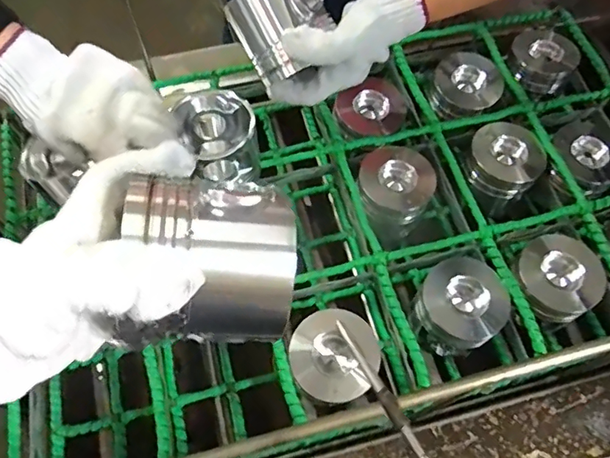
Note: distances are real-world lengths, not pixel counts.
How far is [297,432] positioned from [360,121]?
45.3cm

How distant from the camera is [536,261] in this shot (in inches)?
23.15

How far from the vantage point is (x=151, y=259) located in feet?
0.798

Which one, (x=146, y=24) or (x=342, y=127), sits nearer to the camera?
(x=342, y=127)

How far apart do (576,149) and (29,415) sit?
715mm

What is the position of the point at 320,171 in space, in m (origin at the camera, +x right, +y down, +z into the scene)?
(0.020, -0.076, 0.670)

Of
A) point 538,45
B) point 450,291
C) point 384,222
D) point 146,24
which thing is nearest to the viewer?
point 450,291

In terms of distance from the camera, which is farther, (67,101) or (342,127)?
(342,127)

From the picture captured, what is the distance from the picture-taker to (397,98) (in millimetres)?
755

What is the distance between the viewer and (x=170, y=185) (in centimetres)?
27.3

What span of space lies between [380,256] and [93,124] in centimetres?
32.0

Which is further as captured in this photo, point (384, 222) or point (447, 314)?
point (384, 222)

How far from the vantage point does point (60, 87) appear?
0.436 m

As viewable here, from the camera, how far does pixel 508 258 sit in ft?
2.179

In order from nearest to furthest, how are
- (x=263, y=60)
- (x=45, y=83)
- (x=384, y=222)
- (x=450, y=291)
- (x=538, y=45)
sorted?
(x=45, y=83)
(x=263, y=60)
(x=450, y=291)
(x=384, y=222)
(x=538, y=45)

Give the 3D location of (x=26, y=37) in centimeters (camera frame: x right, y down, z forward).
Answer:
(-23.8, -16.4, 43.4)

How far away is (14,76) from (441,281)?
46.1cm

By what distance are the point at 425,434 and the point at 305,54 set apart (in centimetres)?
41.5

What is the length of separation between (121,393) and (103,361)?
0.165 ft

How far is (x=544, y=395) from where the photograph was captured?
1.886 ft

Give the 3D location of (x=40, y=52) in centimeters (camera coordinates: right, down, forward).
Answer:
(-22.9, -15.3, 44.0)

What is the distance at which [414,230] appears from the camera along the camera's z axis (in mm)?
686

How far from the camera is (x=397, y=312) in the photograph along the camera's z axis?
542mm
